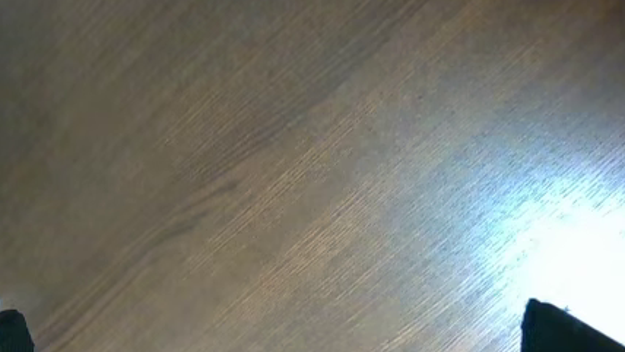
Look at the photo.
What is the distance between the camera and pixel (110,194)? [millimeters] 387
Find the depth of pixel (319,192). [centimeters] 39.3
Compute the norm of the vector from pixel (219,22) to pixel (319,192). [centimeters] 16.1
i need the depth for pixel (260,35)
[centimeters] 38.2
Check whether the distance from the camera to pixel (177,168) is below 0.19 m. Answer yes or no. no
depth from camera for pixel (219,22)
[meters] 0.380
